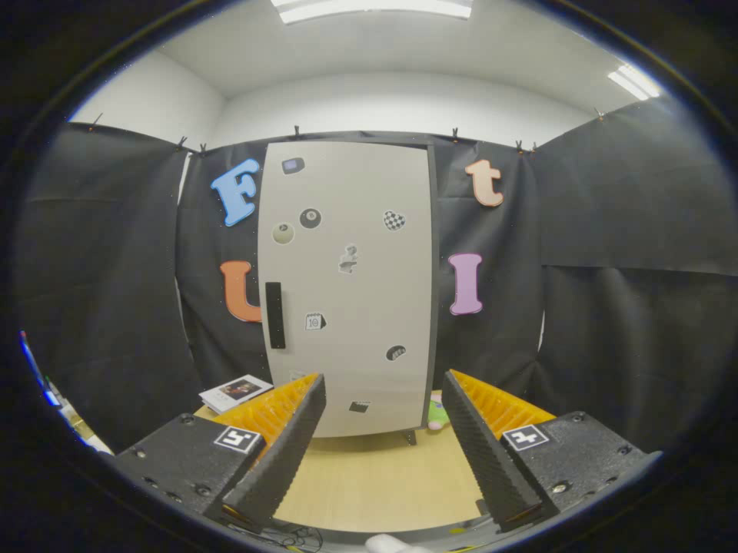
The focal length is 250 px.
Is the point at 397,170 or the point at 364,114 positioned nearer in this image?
the point at 397,170

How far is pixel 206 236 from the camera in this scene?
1020 millimetres

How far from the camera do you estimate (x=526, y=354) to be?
3.356 ft

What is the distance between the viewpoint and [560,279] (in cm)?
90.7

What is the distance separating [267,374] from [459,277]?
41.52 inches

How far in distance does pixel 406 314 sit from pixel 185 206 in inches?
49.26

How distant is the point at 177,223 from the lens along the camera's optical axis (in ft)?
3.175

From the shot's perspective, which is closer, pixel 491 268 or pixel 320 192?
pixel 320 192

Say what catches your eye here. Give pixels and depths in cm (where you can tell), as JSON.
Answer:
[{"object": "tall white shoe cabinet", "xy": [348, 284], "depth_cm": 47.8}, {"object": "wooden floor", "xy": [377, 477]}, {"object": "black vertical handle", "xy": [274, 316]}, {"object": "booklet", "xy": [236, 392], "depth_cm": 70.8}]

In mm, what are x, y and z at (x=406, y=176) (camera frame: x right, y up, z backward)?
(78, 244, -481)

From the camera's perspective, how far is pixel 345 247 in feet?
1.548

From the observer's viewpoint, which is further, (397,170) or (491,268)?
(491,268)

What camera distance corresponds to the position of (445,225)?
3.382 feet

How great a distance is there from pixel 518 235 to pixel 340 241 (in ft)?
3.127

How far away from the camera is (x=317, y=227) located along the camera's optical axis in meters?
0.459

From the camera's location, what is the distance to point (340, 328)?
48.1 centimetres

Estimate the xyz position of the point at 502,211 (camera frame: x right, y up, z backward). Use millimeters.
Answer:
(624, 353, -1006)

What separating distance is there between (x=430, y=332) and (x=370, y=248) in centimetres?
24.7
